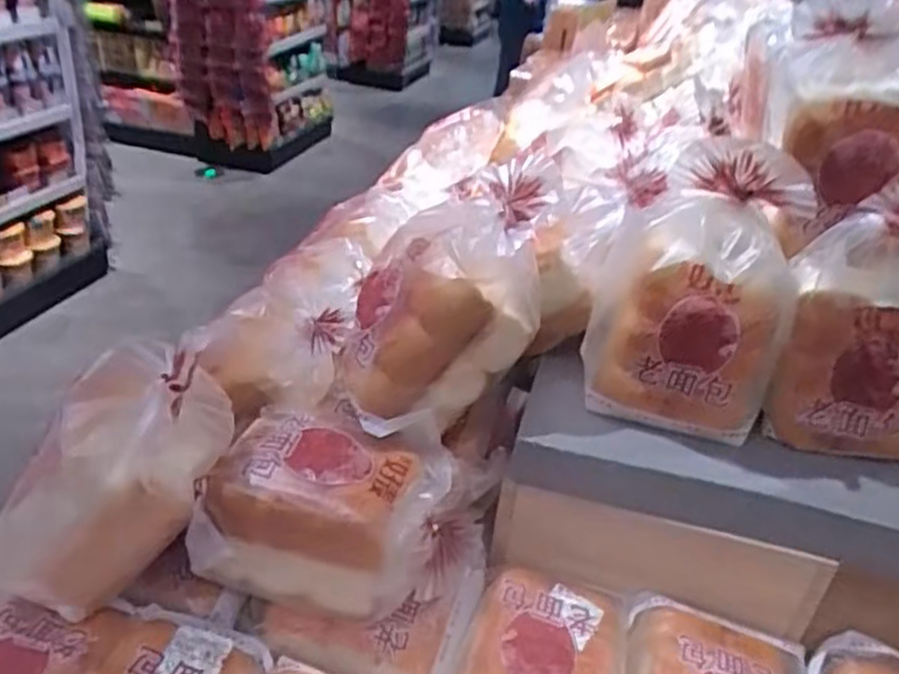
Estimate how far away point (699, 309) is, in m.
0.605
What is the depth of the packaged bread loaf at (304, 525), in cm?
64.9
